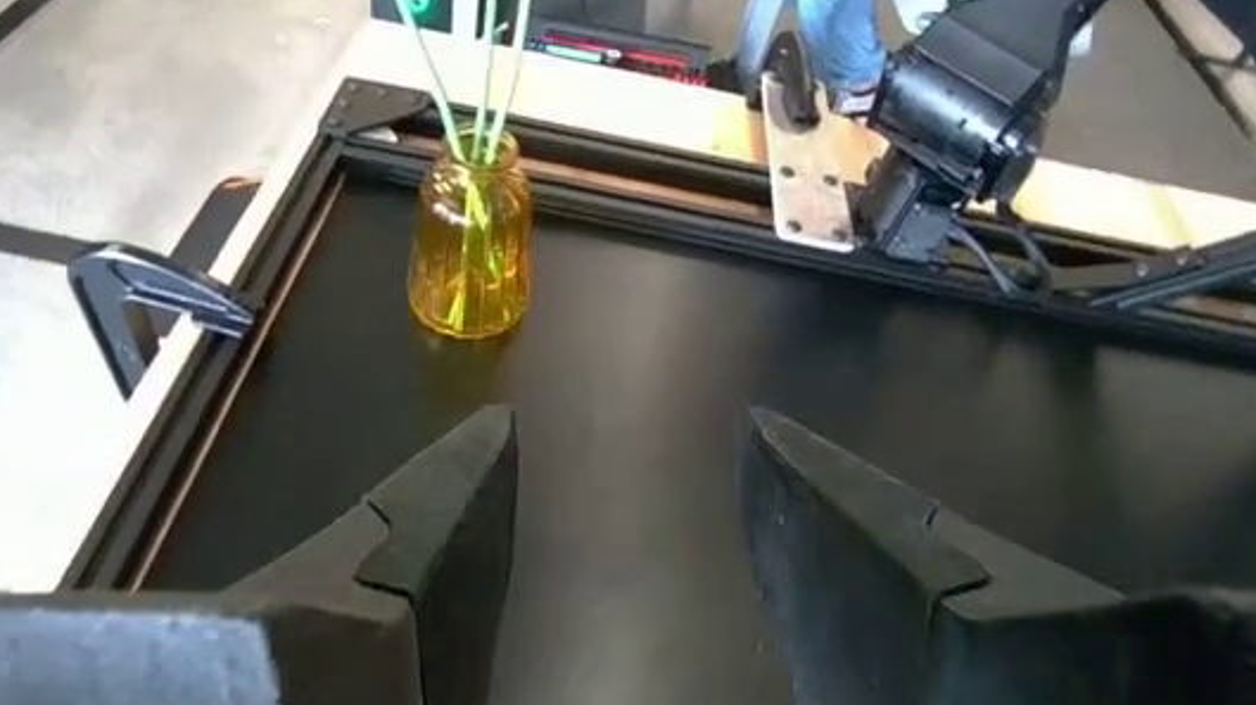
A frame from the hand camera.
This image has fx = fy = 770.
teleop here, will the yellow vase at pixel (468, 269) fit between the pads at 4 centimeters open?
No
